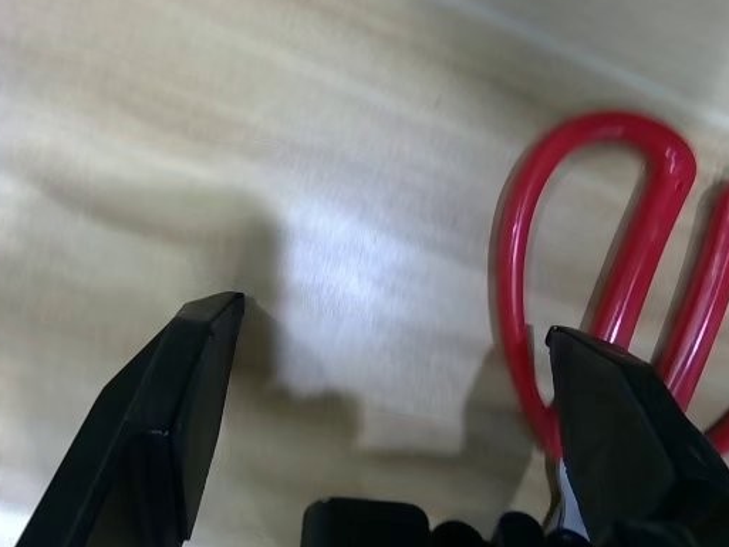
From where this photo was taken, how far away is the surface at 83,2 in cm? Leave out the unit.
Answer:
12.0
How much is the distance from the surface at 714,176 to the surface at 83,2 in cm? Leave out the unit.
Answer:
15.2
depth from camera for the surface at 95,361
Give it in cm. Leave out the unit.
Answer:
12.2
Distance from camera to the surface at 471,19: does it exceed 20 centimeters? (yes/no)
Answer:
No.
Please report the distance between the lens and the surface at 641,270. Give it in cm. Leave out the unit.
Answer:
13.4
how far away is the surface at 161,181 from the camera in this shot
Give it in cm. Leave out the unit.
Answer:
12.2
